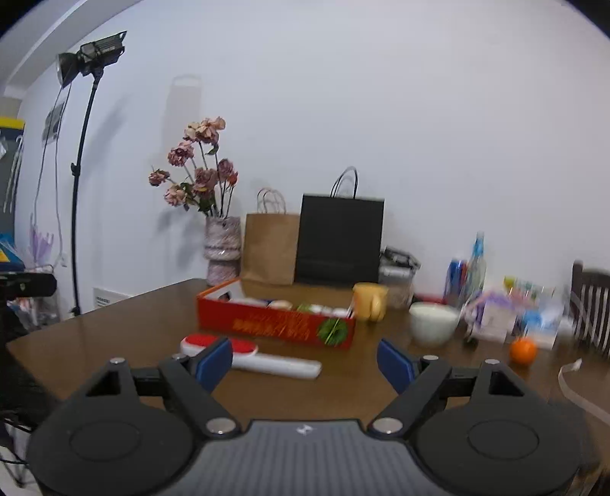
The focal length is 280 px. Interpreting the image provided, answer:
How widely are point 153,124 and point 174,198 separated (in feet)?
1.895

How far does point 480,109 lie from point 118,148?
1633 millimetres

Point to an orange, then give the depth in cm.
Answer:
(523,351), 43.7 cm

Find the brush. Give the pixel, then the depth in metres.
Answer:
(252, 357), 0.427 metres

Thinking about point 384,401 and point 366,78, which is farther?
point 366,78

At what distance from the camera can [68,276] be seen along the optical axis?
135.0 cm

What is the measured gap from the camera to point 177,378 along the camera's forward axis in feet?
0.246

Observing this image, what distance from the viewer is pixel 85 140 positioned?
116.9 centimetres

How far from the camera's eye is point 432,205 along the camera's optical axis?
2.823ft

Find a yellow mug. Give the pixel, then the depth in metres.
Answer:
[369,301], 0.709 metres

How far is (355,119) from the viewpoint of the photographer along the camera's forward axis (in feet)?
2.848

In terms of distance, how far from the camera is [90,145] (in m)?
1.162

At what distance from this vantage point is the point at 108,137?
1122 millimetres

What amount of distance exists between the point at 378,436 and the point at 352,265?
0.799 metres

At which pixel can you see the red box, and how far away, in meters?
[275, 324], 0.543 meters

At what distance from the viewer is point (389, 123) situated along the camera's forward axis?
84.5 centimetres

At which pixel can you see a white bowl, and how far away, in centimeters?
[434,322], 54.2 centimeters

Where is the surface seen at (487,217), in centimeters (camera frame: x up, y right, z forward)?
(19.9, 61.7, 81.8)

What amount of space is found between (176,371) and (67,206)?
76.71 inches

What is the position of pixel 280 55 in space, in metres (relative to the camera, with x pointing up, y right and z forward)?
(0.879, -0.105, 0.878)

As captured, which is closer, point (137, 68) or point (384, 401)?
point (384, 401)

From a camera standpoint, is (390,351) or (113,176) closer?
(390,351)
